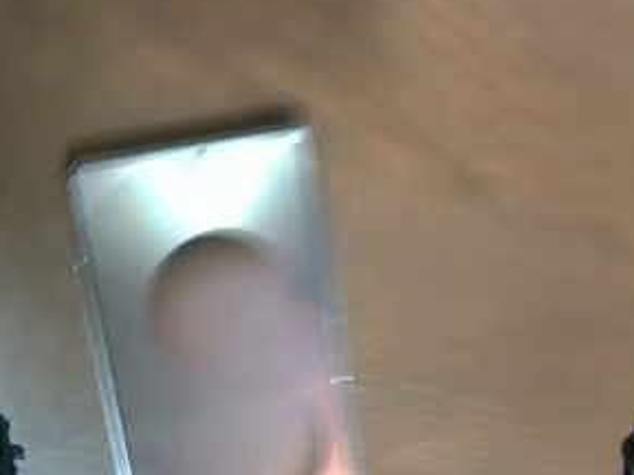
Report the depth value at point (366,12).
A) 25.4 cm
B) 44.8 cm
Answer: A
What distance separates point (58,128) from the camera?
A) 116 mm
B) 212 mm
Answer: B
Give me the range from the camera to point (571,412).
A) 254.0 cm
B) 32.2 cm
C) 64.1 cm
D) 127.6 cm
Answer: B
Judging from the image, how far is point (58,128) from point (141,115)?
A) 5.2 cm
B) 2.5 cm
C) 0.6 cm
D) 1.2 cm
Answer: B
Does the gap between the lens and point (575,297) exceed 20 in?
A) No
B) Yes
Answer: A
